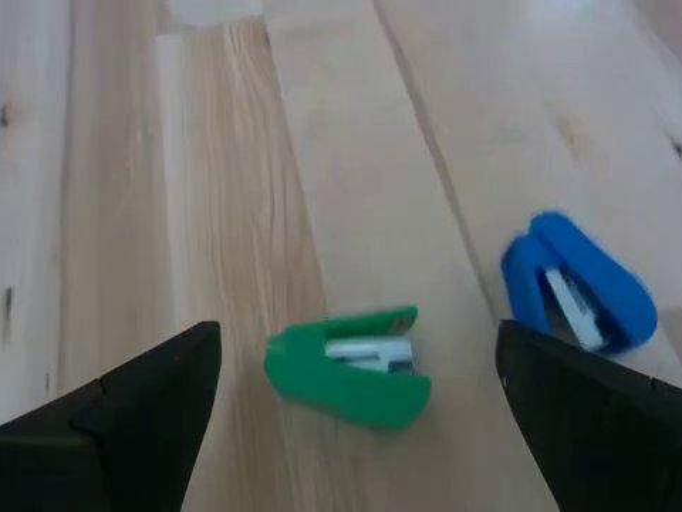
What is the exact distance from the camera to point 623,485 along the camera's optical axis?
0.071 m

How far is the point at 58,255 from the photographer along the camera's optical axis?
0.453ft

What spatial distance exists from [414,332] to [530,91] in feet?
0.318

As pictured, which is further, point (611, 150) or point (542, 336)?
point (611, 150)

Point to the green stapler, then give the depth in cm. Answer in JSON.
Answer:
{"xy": [348, 367], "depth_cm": 10.8}

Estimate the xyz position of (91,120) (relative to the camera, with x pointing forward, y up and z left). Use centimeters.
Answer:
(16.1, 4.9, 9.0)

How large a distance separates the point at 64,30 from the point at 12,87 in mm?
33

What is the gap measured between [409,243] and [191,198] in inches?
2.78

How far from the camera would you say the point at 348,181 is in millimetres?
148

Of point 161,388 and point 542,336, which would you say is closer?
point 161,388

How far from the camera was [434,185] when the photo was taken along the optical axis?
5.78 inches

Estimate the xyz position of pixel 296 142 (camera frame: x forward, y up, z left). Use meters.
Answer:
(0.155, 0.038, 0.015)

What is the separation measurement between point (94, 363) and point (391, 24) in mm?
157

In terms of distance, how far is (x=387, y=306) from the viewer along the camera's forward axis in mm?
130

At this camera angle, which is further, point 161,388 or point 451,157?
point 451,157

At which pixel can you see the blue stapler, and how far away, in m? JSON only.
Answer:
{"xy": [577, 285], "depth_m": 0.117}

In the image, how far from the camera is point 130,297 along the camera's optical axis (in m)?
0.132

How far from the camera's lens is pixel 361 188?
0.482 feet

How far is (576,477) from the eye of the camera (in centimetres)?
8.1
